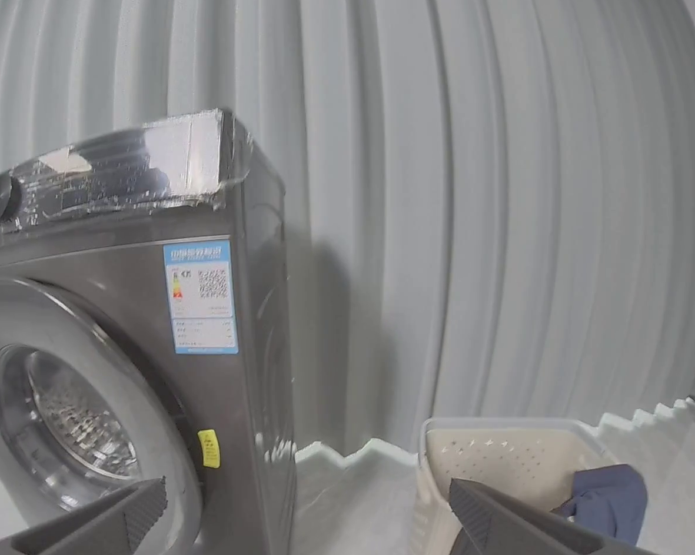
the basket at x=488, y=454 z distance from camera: 0.578 metres
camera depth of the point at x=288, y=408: 0.553 metres
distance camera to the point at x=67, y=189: 0.237 metres
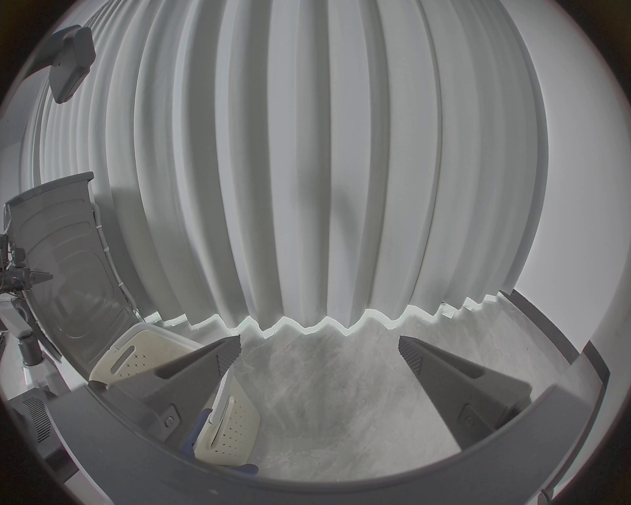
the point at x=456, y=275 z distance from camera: 0.712 metres
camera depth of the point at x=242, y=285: 0.711 metres
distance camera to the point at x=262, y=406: 0.447 metres
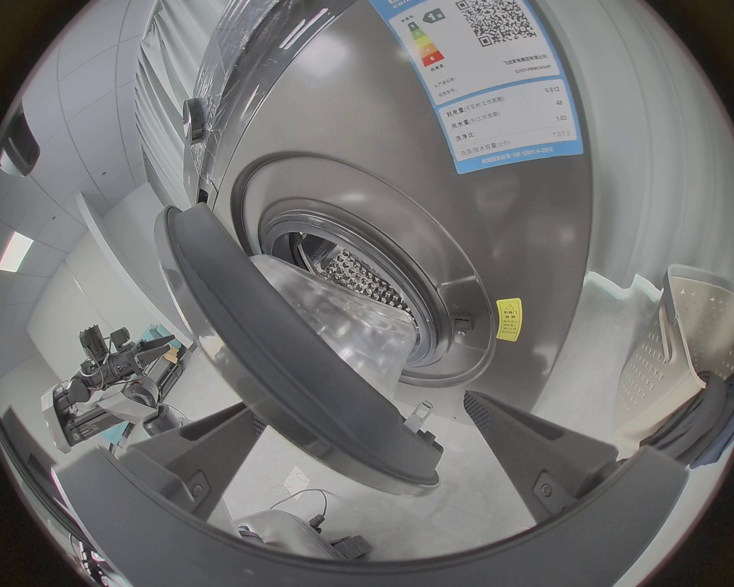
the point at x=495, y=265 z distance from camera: 0.117 metres
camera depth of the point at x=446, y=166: 0.091 metres
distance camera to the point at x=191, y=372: 1.533 metres
